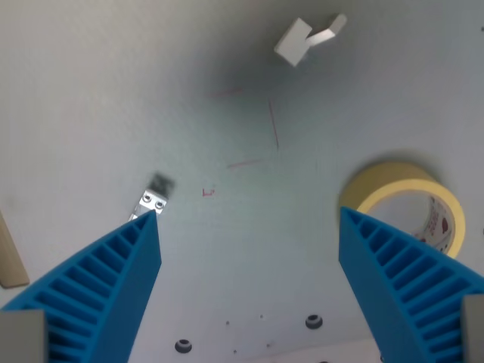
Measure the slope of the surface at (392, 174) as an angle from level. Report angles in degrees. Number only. 88
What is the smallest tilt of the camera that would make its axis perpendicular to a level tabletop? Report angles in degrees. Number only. 21
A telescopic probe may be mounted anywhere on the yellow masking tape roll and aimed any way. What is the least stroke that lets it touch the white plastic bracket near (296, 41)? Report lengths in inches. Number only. 4.5
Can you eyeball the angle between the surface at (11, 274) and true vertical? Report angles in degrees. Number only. 75
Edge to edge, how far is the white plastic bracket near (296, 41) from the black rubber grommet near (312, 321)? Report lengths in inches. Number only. 10.2
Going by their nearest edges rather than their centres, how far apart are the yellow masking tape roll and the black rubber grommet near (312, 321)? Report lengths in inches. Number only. 5.0
